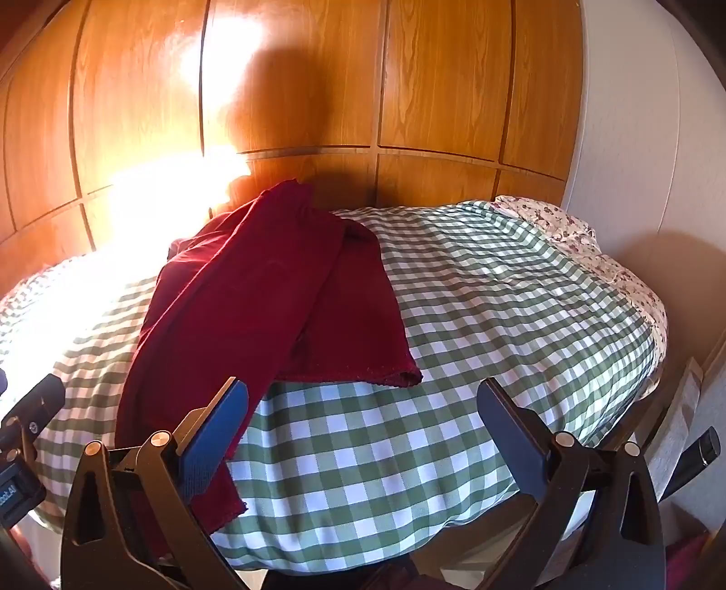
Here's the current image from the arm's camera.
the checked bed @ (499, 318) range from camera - 32.4 cm.
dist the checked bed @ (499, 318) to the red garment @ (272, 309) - 26.7 cm.
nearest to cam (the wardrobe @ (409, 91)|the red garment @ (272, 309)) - The red garment.
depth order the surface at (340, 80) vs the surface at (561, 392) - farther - The surface at (340, 80).
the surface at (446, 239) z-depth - 51.4 cm.
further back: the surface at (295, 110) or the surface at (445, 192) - The surface at (445, 192).
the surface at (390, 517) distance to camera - 16.1 cm.
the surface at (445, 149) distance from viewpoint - 63.0 cm.
